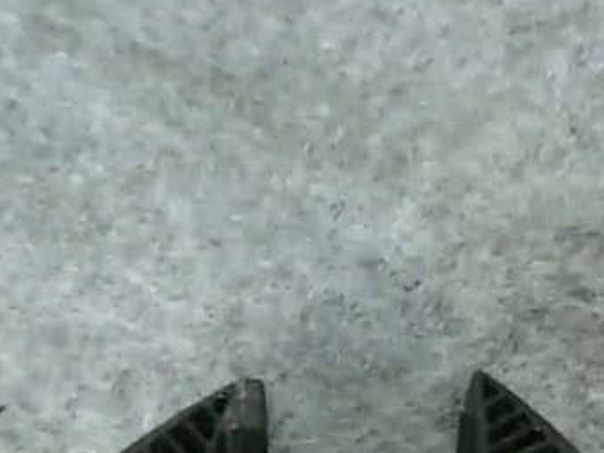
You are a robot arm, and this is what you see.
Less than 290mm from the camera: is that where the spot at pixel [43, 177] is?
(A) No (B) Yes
(B) Yes
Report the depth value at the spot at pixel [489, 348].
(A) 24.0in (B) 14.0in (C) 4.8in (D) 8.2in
(C) 4.8in
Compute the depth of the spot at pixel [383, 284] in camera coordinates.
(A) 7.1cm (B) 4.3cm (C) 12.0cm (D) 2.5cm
(C) 12.0cm
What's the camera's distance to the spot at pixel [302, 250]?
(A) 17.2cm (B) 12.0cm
(B) 12.0cm
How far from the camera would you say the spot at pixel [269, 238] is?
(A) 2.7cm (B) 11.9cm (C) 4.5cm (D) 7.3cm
(B) 11.9cm
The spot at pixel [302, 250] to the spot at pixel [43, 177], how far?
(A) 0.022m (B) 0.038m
(B) 0.038m
